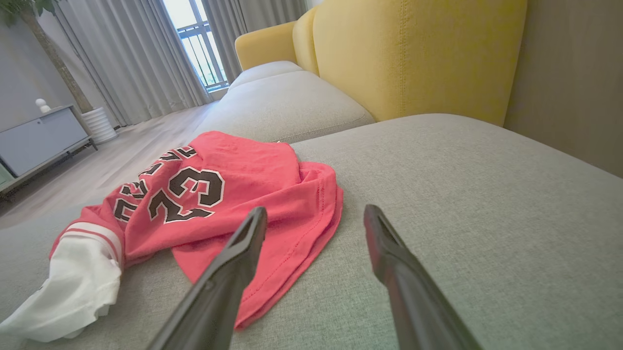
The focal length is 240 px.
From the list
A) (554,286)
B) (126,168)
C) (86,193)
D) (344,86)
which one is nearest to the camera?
(554,286)

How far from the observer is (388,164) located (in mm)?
294

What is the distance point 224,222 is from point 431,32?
21.01 inches

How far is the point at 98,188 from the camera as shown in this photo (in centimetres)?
152.0

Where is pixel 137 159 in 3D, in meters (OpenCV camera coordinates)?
(-1.379, -0.277, 1.863)

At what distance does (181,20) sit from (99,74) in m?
1.27

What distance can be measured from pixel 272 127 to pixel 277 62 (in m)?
2.00

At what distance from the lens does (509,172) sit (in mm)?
244

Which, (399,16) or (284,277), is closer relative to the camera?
(284,277)

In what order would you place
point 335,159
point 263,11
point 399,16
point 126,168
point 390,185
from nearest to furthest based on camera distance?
1. point 390,185
2. point 335,159
3. point 399,16
4. point 126,168
5. point 263,11

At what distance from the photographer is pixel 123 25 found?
2789 millimetres

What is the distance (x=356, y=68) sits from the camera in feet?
2.40

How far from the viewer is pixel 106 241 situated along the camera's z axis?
201 millimetres

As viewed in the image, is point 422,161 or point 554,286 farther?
point 422,161

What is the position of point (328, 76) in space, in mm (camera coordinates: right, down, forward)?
(82, -575, 1160)

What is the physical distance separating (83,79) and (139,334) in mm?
3915

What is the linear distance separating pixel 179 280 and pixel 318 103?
60.2 cm

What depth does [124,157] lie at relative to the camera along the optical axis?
1.99 metres

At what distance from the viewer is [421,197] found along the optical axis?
23.4cm

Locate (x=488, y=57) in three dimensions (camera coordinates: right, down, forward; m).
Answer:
(0.383, -0.296, 0.502)

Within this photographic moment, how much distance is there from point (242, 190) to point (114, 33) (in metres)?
3.97

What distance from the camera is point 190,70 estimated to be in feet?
10.30

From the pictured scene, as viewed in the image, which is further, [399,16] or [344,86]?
[344,86]
